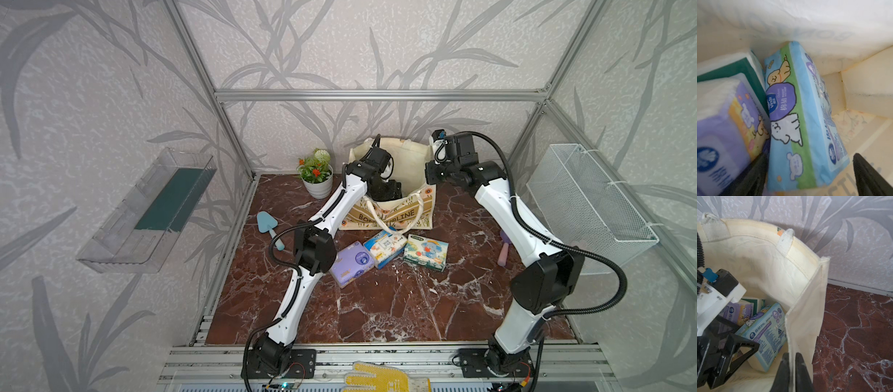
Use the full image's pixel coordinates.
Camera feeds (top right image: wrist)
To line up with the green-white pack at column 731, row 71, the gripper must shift left.
